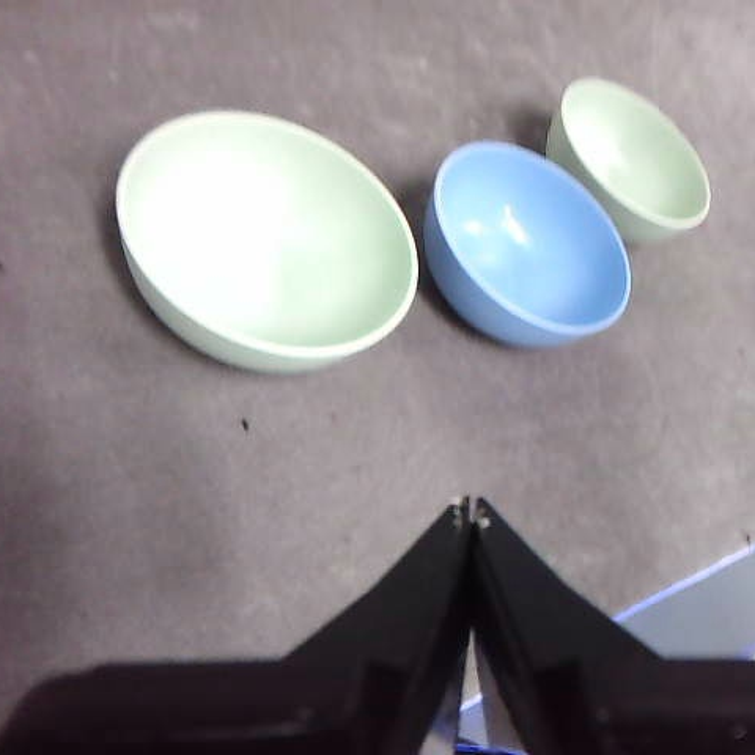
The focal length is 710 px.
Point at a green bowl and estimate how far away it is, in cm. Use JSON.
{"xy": [612, 140], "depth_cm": 58.4}
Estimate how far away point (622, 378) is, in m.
0.486
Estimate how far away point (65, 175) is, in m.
0.352
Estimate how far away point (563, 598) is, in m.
0.093
